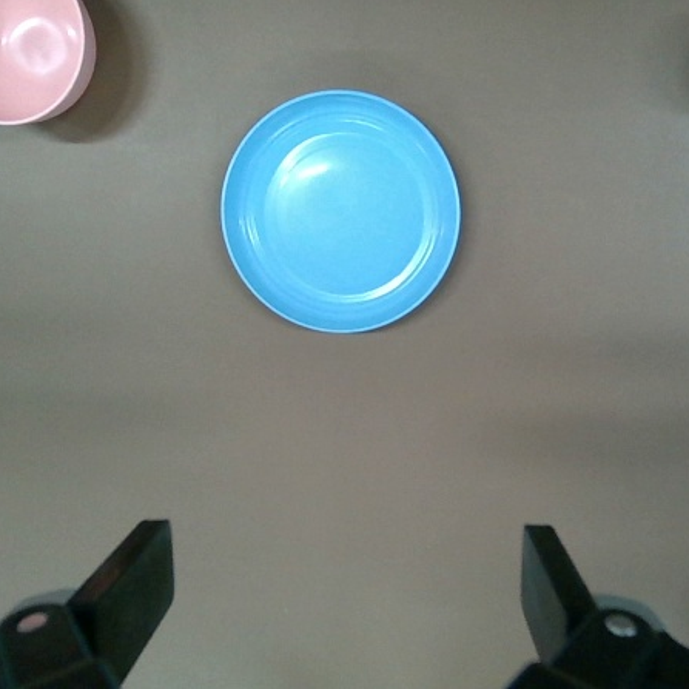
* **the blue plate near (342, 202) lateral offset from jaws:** 2.8 centimetres to the left
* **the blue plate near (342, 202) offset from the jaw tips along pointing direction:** 36.4 centimetres
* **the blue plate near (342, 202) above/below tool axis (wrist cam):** 12.0 centimetres up
